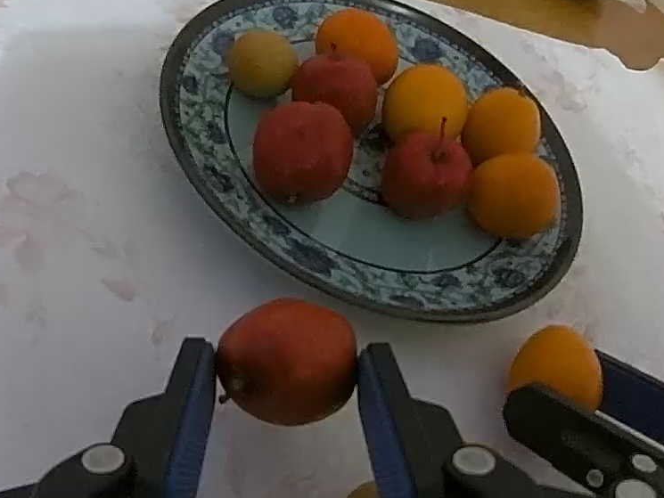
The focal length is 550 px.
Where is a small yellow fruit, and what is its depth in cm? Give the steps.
Position in the image: (261, 59)
Opposite edges: (230, 49), (290, 78)
Apparent size = sqrt((290 - 230)^2 + (78 - 49)^2) = 67 px
Actual size ≈ 2.5 cm
Distance from the camera = focal length * actual size / apparent size = 550 * 2.5 / 67 = 20.5 cm
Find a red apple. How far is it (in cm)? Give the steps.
Position in the image: (301, 140)
Opposite edges: (303, 102), (303, 203)
Apparent size = 203 - 102 = 101 px
Actual size ≈ 3.2 cm
Distance from the camera = focal length * actual size / apparent size = 550 * 3.2 / 101 = 17.4 cm
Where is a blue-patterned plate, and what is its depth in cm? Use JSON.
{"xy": [439, 273], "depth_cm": 17.9}
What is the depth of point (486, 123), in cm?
19.8
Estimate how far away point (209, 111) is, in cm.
19.3
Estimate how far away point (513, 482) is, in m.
0.070
